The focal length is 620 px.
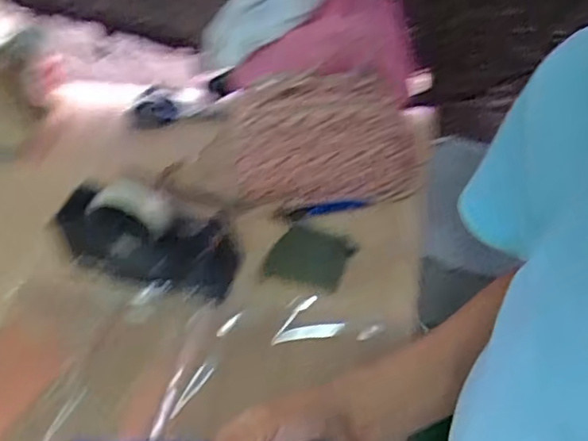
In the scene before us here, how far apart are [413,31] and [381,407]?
2.045 feet

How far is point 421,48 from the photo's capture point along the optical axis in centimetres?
93.4

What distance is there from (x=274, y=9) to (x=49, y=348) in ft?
1.72

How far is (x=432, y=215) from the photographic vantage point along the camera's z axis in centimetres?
81.8

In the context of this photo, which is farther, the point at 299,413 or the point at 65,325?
the point at 65,325

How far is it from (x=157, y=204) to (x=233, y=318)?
0.17m

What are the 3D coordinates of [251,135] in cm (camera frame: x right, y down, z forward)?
(-5.2, -10.4, 75.9)

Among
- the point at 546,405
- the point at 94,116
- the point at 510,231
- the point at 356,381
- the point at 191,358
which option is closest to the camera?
the point at 546,405

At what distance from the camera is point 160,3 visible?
1.02m

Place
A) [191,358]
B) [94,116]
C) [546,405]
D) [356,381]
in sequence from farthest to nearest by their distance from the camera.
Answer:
[94,116], [191,358], [356,381], [546,405]

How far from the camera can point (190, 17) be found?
104.5 centimetres

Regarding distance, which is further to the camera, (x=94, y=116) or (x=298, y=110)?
(x=94, y=116)

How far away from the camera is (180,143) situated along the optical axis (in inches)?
40.84

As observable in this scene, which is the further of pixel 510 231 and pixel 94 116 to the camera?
pixel 94 116

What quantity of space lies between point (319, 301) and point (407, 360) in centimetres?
31.7

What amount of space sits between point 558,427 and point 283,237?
0.58 m

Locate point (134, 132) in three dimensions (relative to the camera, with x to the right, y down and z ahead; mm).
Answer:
(-264, -147, 1033)

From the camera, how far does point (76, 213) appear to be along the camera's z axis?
2.491ft

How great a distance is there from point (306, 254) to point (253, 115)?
187 millimetres

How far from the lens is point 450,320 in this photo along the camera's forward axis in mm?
472

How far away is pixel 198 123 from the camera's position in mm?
1023

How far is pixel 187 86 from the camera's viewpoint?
105.4cm

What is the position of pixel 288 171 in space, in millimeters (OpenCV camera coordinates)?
(-8, -63, 804)
